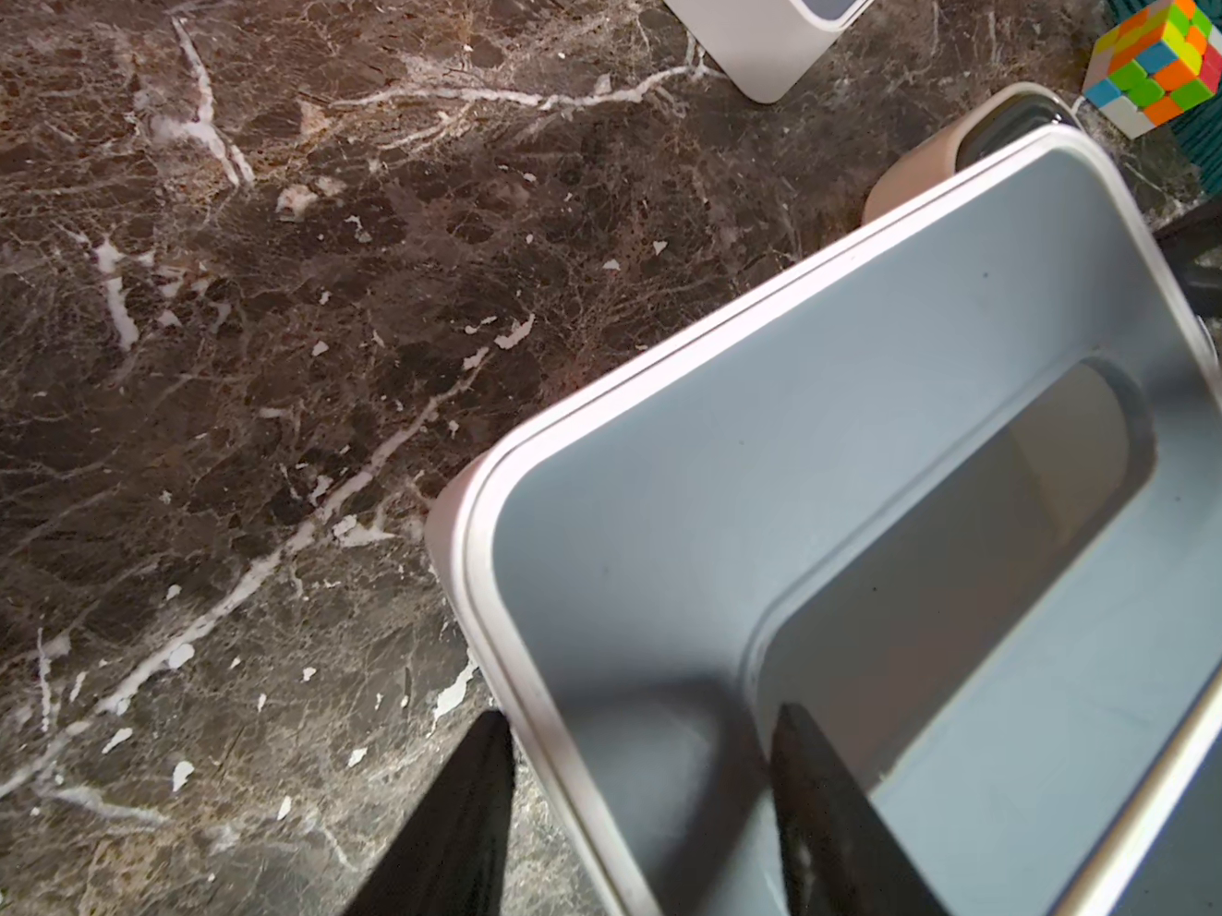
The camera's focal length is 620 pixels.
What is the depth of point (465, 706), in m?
0.24
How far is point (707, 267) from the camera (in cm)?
32.0
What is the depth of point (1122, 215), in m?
0.15
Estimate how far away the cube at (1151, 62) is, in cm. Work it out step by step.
Real span: about 7.4 cm
Edge pixels: (1124, 21), (1184, 111)
Span in the image = sqrt((1184 - 1124)^2 + (111 - 21)^2) = 108 px
Depth = focal length * real span / span in the image = 620 * 7.4 / 108 = 42.5 cm
